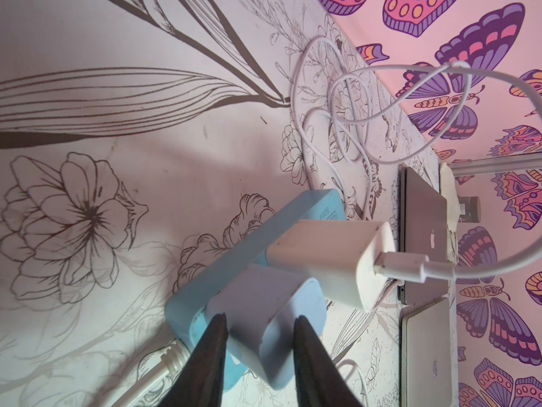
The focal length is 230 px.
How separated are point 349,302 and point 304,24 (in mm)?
248

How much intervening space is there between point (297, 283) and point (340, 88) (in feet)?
0.824

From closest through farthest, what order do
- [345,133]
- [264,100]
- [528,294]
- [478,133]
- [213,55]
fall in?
[213,55]
[264,100]
[345,133]
[478,133]
[528,294]

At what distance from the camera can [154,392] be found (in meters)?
0.123

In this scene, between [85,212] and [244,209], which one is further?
[244,209]

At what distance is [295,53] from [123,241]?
0.213 m

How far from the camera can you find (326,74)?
25.7 centimetres

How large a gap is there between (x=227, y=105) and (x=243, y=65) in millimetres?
37

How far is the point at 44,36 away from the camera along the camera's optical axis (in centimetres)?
9.6

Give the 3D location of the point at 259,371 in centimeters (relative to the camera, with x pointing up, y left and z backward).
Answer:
(-6.0, 0.4, -8.8)

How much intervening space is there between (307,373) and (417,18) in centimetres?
40.7

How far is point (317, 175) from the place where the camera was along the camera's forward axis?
0.779 ft

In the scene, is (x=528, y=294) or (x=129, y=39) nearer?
(x=129, y=39)

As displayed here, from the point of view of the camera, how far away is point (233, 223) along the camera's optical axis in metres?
0.162

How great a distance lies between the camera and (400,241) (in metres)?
0.383

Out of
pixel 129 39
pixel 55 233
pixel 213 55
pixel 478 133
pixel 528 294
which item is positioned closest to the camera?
pixel 55 233

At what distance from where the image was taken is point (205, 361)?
0.069m

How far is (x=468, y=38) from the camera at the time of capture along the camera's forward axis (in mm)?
332

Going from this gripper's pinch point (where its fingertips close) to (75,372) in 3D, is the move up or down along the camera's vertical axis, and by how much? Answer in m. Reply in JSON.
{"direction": "down", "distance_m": 0.023}

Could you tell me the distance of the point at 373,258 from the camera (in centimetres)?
11.3

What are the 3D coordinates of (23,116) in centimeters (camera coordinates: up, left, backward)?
(3.4, 10.5, -9.1)

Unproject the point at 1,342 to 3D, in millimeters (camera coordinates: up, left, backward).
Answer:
(-51, 106, -85)

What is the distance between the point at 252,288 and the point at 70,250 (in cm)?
8.5

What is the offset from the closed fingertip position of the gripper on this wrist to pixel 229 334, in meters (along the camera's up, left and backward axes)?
(-0.003, 0.013, 0.000)

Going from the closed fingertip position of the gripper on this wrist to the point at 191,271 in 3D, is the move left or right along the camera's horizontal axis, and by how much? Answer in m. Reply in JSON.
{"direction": "left", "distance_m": 0.045}

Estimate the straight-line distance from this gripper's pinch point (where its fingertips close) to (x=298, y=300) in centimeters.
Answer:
1.9

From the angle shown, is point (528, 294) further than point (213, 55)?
Yes
